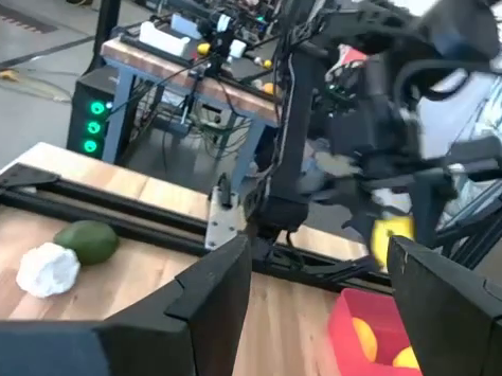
How much should the end effector move right or left, up or down, and forward or back to get to the yellow lemon near x=364, y=332? A rough figure will do.
Answer:
Right: 9 cm; down: 30 cm; forward: 30 cm.
Is the green fruit near x=89, y=237 leftward or rightward of the gripper?
Answer:
Left.
What is the depth gap between the gripper fingertips and the green fruit near x=89, y=237, along the approach direction only? A rough figure will do.
Answer:
29 cm.
